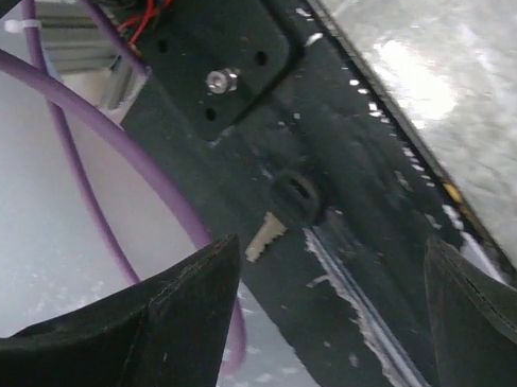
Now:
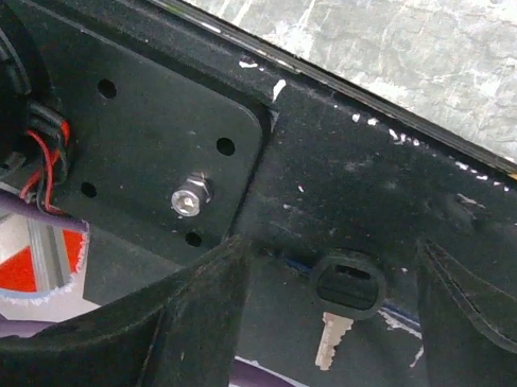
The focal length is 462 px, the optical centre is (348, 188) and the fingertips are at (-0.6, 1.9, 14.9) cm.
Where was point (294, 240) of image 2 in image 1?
[275, 150]
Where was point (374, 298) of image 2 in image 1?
[305, 215]
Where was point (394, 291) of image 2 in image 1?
[324, 224]
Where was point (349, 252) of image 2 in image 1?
[304, 174]
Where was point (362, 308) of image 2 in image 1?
[294, 220]
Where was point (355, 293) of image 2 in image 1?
[294, 205]
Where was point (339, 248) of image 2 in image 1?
[301, 171]
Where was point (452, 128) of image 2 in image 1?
[413, 122]
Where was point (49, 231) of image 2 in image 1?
[123, 65]
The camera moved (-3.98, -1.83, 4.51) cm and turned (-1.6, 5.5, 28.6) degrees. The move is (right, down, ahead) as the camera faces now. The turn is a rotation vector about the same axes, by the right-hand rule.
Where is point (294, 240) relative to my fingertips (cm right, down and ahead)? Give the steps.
Match in image 1: (275, 150)
Lens distortion: small
Without the rotation = (275, 150) rotated by (1.6, -5.5, -28.6) degrees = (218, 188)
Parallax in x = 218 - 294 = -76 px
Pixels from centre = 218 - 348 = -130 px
Depth = (focal length * move right - pixels from centre * move ahead) / parallax = (462 * (-3.98) - (-130) * 4.51) / (-76) = (-1838.76 - (-586.3)) / (-76) = -1252.46 / (-76) = 16.5 cm
Right of the camera = (x - centre x) * depth / focal length = (294 - 348) * 16.5 / 462 = -1.9 cm
Down from the camera = (y - centre y) * depth / focal length = (240 - 188) * 16.5 / 462 = 1.9 cm
Offset = (right, down, depth) - fingertips = (-1.9, 1.9, 16.5) - (-0.6, 1.9, 14.9) = (-1.3, 0.0, 1.6) cm
If I closed now, would that point be between the fingertips? maybe
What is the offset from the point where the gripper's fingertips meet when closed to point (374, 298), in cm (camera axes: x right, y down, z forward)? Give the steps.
Match in image 1: (305, 215)
Lens distortion: small
Without the rotation = (305, 215) rotated by (1.6, -5.5, -28.6) degrees = (277, 231)
Parallax in x = 277 - 374 = -97 px
Pixels from centre = 277 - 348 = -71 px
Depth = (focal length * move right - pixels from centre * move ahead) / parallax = (462 * (-3.98) - (-71) * 4.51) / (-97) = (-1838.76 - (-320.21)) / (-97) = -1518.55 / (-97) = 15.7 cm
Right of the camera = (x - centre x) * depth / focal length = (374 - 348) * 15.7 / 462 = 0.9 cm
Down from the camera = (y - centre y) * depth / focal length = (298 - 188) * 15.7 / 462 = 3.7 cm
Offset = (right, down, depth) - fingertips = (0.9, 3.7, 15.7) - (-0.6, 1.9, 14.9) = (1.5, 1.8, 0.8) cm
If I closed now, would that point be between the fingertips? no
